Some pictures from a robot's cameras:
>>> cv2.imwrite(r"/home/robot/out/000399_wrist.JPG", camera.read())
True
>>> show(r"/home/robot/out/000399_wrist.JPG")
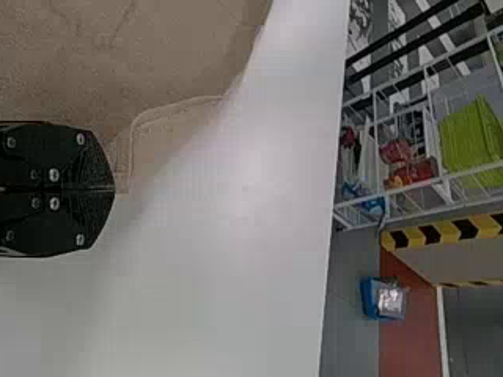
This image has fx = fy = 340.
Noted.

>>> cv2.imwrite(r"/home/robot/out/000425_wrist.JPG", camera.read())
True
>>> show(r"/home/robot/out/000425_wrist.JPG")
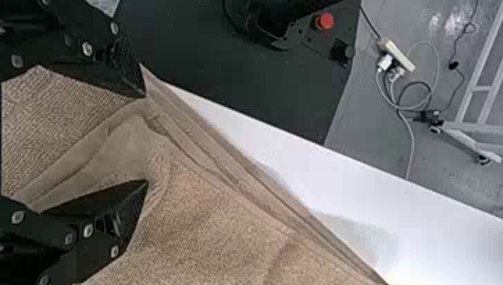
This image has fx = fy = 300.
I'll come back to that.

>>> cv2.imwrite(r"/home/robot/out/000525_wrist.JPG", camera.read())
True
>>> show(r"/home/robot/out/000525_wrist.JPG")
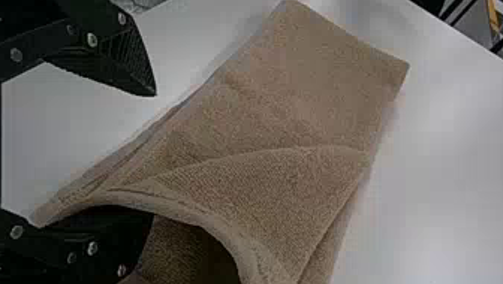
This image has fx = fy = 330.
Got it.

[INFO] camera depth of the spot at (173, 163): 9.6 inches
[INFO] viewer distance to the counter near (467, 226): 12.2 inches
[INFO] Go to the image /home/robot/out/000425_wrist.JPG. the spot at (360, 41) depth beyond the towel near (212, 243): 40.0 inches
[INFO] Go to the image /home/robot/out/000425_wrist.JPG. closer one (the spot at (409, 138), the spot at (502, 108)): the spot at (409, 138)
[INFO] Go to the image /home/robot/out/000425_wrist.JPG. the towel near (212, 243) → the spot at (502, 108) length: 79.7 inches
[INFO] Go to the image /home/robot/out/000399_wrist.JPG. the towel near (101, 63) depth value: 12.4 inches
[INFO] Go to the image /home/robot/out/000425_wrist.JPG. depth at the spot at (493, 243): 15.8 inches
